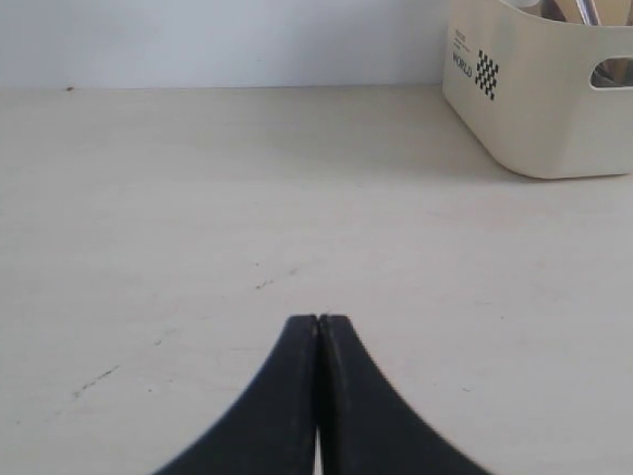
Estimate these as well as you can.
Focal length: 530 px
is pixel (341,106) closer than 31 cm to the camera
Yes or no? no
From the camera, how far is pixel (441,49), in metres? I'd say 0.637 m.
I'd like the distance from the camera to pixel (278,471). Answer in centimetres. Pixel (278,471) sits about 6.4 cm away.
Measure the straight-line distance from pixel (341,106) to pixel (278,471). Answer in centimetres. Around 58.1 cm, point to point.
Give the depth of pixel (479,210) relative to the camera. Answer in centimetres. Close to 45.3 cm.
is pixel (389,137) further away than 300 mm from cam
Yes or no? yes
